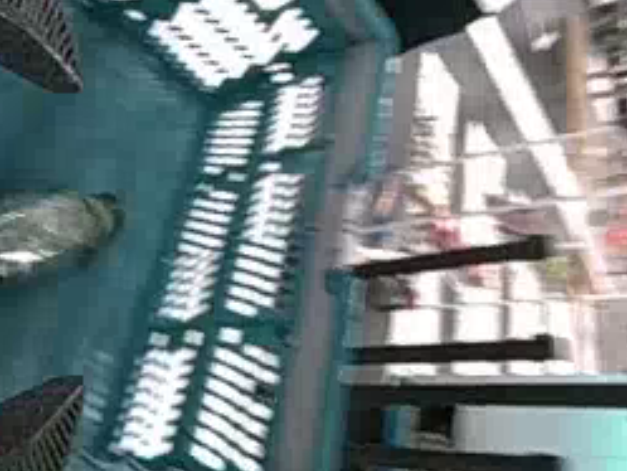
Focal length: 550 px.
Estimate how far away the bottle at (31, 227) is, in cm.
42.7
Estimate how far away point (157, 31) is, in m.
0.571
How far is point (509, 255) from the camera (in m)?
1.674
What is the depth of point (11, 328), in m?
0.445
